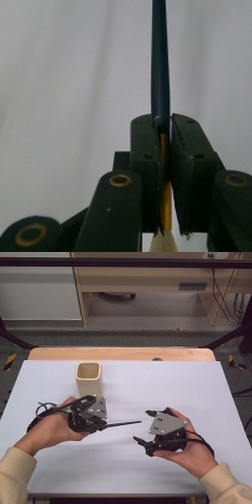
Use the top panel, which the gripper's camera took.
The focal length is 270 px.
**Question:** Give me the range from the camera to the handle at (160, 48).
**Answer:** Roughly 9.8 cm

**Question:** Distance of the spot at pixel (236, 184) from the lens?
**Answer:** Roughly 6.8 cm

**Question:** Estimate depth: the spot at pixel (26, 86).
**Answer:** Roughly 22.6 cm

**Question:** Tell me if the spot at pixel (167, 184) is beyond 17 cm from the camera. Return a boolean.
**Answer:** False

